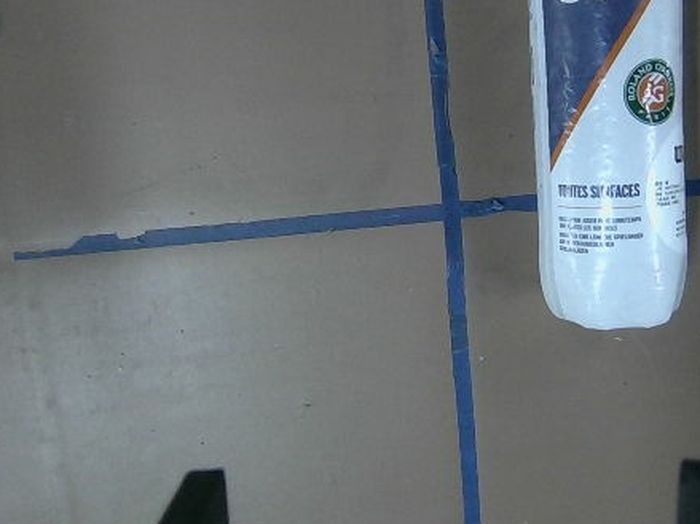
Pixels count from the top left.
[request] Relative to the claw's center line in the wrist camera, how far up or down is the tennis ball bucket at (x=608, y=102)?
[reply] up 94 millimeters
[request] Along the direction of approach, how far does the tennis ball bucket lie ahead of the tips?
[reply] 197 millimeters
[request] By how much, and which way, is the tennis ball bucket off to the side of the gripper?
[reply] right 89 millimeters
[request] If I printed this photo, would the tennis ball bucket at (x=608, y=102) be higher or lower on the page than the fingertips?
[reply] higher
